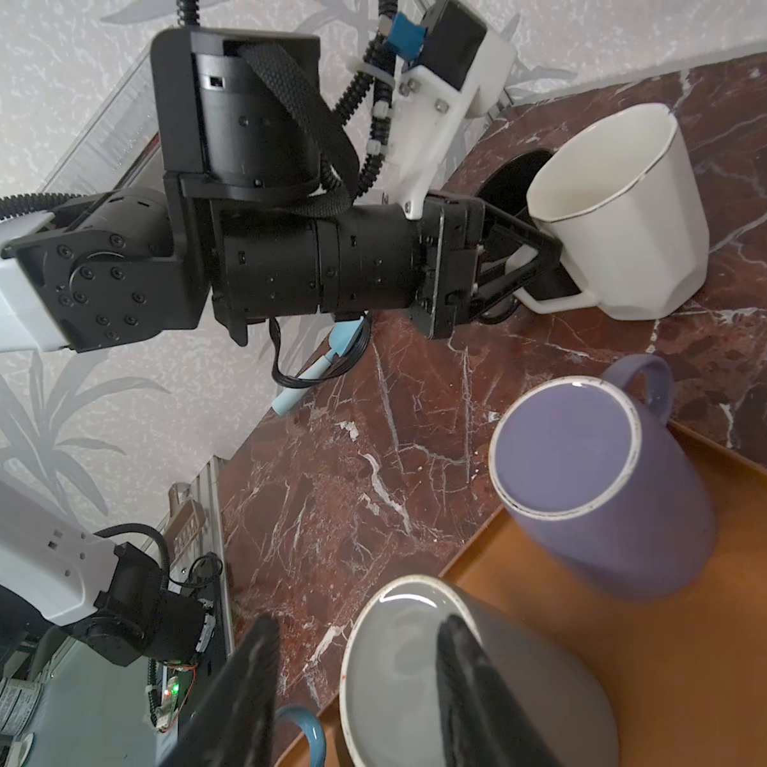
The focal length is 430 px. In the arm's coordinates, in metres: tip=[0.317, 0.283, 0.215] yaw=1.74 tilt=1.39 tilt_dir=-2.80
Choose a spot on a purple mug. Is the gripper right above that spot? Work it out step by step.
Purple mug: pixel (595, 480)
Where the gripper would land: below the image
Error right in the image ≈ 0.043 m
Error up in the image ≈ 0.079 m
Image right, in the arm's axes = (cos(yaw), sin(yaw)) = (cos(1.74), sin(1.74)) = (-0.168, 0.986)
Image up, in the arm's axes = (-sin(yaw), cos(yaw)) = (-0.986, -0.168)
Move = error right · image right + error up · image up = 0.043 · (-0.168, 0.986) + 0.079 · (-0.986, -0.168) = (-0.085, 0.029) m
Goal = tip + move = (0.317, 0.283) + (-0.085, 0.029) = (0.232, 0.312) m
Length of the move = √((-0.085)² + 0.029²) = 0.090 m
Lined up (within 0.02 m)? 0.090 ≥ 0.02, so no
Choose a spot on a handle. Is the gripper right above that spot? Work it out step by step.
Handle: pixel (620, 374)
Where the gripper would land: below the image
Error right in the image ≈ 0.075 m
Error up in the image ≈ 0.137 m
Image right, in the arm's axes = (cos(yaw), sin(yaw)) = (cos(1.74), sin(1.74)) = (-0.168, 0.986)
Image up, in the arm's axes = (-sin(yaw), cos(yaw)) = (-0.986, -0.168)
Move = error right · image right + error up · image up = 0.075 · (-0.168, 0.986) + 0.137 · (-0.986, -0.168) = (-0.148, 0.051) m
Goal = tip + move = (0.317, 0.283) + (-0.148, 0.051) = (0.169, 0.334) m
Length of the move = √((-0.148)² + 0.051²) = 0.157 m
Lined up (within 0.02 m)? 0.157 ≥ 0.02, so no
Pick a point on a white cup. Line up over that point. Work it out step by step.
White cup: pixel (629, 232)
Where the gripper would land: below the image
Error right in the image ≈ 0.119 m
Error up in the image ≈ 0.203 m
Image right, in the arm's axes = (cos(yaw), sin(yaw)) = (cos(1.74), sin(1.74)) = (-0.168, 0.986)
Image up, in the arm's axes = (-sin(yaw), cos(yaw)) = (-0.986, -0.168)
Move = error right · image right + error up · image up = 0.119 · (-0.168, 0.986) + 0.203 · (-0.986, -0.168) = (-0.220, 0.083) m
Goal = tip + move = (0.317, 0.283) + (-0.220, 0.083) = (0.097, 0.366) m
Length of the move = √((-0.220)² + 0.083²) = 0.235 m
Lined up before moving (within 0.02 m)? 0.235 ≥ 0.02, so no
